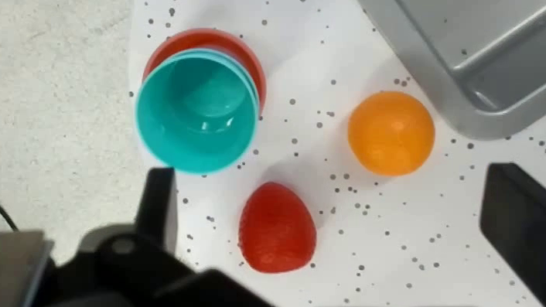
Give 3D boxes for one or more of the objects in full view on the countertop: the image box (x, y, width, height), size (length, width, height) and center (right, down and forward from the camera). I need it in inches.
- orange fruit: [348, 91, 87, 85]; [1.5, 1.4, 1.5]; [2.2, -0.5, 11.3] in
- red plastic strawberry: [239, 182, 77, 91]; [1.5, 1.5, 1.5]; [0.1, 1.4, 12.1] in

